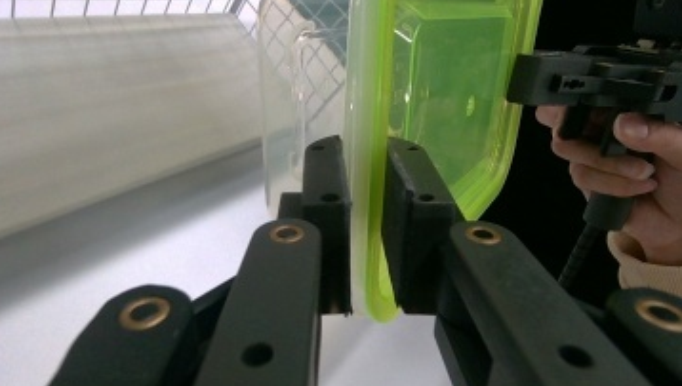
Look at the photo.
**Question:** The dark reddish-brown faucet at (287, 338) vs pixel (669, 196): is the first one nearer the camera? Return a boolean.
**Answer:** This photo doesn't show any dark reddish-brown faucet.

**Question:** Point to any container.
**Answer:** (444, 59)

